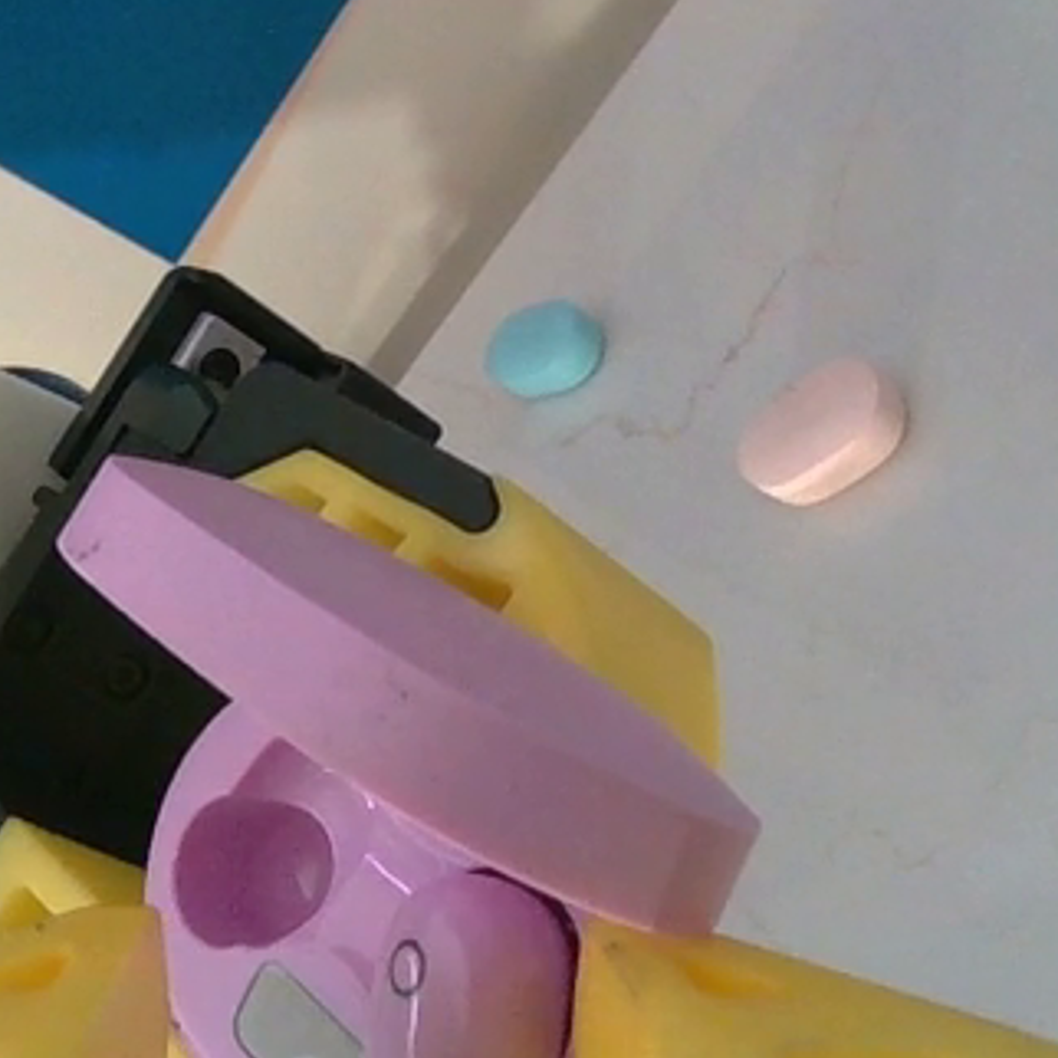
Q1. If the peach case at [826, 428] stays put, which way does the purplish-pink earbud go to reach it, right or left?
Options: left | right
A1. right

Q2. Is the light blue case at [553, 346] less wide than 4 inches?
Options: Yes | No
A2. Yes

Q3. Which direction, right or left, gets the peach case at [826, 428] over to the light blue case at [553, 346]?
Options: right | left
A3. left

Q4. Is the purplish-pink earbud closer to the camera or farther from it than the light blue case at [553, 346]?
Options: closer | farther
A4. closer

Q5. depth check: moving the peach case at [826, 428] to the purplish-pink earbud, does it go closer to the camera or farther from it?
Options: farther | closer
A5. closer

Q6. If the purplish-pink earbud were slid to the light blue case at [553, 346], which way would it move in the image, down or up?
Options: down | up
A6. up

